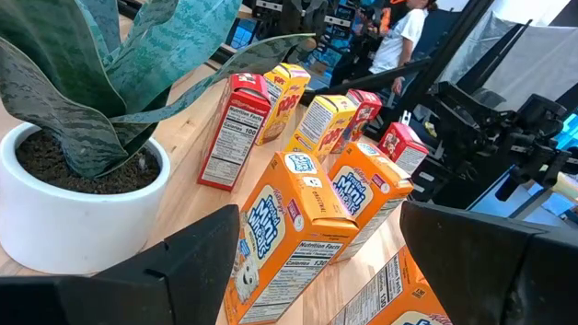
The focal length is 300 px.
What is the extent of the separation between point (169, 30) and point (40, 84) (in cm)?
7.6

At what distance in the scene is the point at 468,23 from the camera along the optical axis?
564 millimetres

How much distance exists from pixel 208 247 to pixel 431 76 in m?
0.620

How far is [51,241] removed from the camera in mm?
208

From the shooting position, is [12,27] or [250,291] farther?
[250,291]

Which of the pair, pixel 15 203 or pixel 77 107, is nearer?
pixel 77 107

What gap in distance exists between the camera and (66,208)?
19.5cm

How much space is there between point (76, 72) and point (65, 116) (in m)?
0.023

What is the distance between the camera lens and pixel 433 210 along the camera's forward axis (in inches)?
3.33

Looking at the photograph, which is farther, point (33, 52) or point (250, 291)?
point (250, 291)

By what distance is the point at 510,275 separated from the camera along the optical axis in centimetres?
5.7

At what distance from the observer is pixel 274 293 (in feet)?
0.708

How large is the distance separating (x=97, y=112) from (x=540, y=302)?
0.572 feet

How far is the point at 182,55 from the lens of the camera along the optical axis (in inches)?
7.39

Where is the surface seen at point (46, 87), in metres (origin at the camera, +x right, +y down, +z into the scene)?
(-0.108, -0.033, 0.133)

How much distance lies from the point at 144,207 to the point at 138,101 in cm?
8.0

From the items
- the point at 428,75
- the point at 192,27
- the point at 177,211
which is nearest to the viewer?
the point at 192,27

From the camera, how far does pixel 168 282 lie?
61 millimetres

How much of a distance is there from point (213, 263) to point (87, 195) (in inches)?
6.20

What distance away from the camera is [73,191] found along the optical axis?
0.194m

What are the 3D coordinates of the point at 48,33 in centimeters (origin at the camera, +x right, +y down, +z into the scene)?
(-10.6, -5.7, 13.1)

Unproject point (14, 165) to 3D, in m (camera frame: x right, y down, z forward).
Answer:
(-0.167, 0.002, 0.181)

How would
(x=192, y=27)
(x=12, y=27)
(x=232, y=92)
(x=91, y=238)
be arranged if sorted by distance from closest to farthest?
(x=12, y=27) → (x=192, y=27) → (x=91, y=238) → (x=232, y=92)
